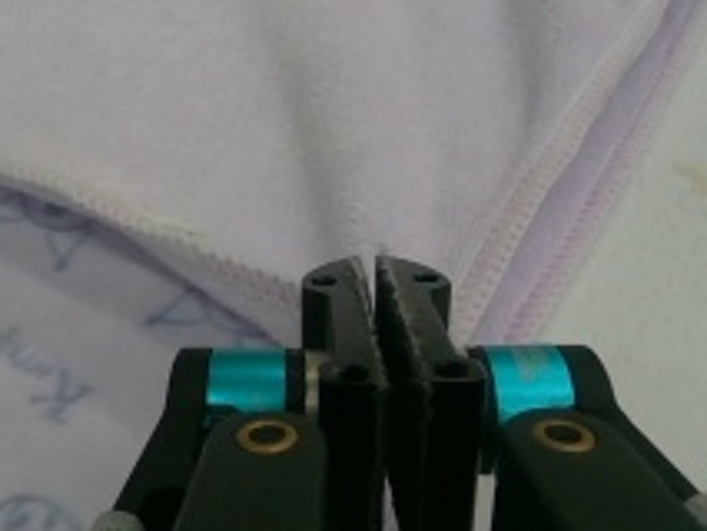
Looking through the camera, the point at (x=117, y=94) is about 184 mm away.
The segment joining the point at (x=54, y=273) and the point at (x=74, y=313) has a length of 12 mm.
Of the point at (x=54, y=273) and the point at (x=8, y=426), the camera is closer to the point at (x=8, y=426).
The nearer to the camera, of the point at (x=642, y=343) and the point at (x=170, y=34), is the point at (x=642, y=343).
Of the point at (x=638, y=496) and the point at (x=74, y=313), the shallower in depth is the point at (x=638, y=496).
